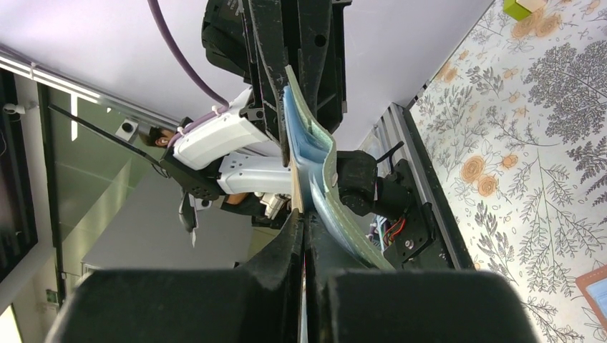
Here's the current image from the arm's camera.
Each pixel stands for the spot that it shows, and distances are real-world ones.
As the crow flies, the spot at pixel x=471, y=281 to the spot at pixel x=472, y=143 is 47 centimeters.
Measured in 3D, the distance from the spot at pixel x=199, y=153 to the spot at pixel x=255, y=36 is 30 centimeters.
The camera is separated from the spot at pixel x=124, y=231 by 220 centimeters.
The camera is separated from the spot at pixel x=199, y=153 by 47 centimeters.
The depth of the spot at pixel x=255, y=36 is 20 centimeters.
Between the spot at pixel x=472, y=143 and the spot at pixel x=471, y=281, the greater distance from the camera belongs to the spot at pixel x=472, y=143.
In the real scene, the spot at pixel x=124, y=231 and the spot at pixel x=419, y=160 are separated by 228 centimeters, point to point.
